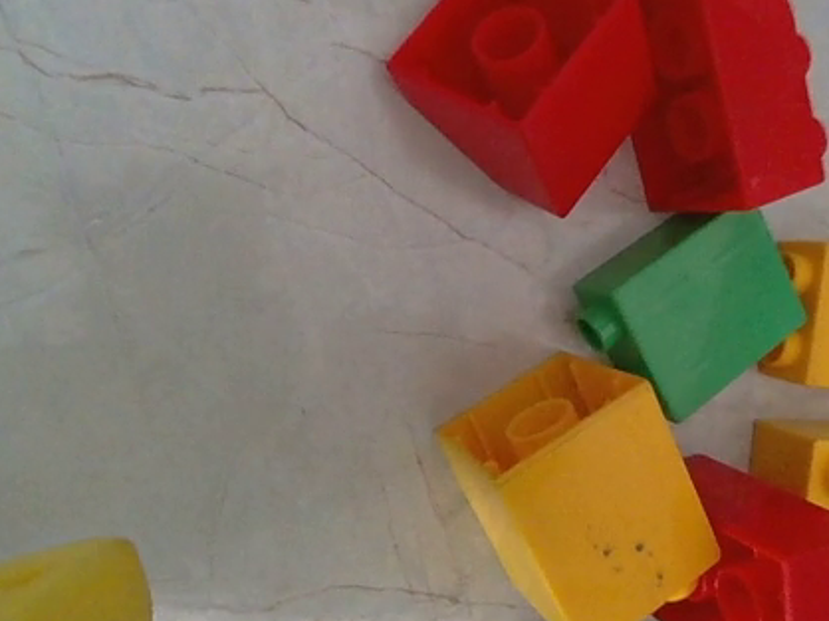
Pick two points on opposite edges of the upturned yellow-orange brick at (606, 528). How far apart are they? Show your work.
True size ≈ 4.9 cm
Opposite edges: (520, 377), (653, 611)
Apparent size = √((653 - 520)² + (611 - 377)²) = 269 px
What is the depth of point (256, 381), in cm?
13.6
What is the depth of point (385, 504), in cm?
14.7
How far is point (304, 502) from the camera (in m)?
0.141
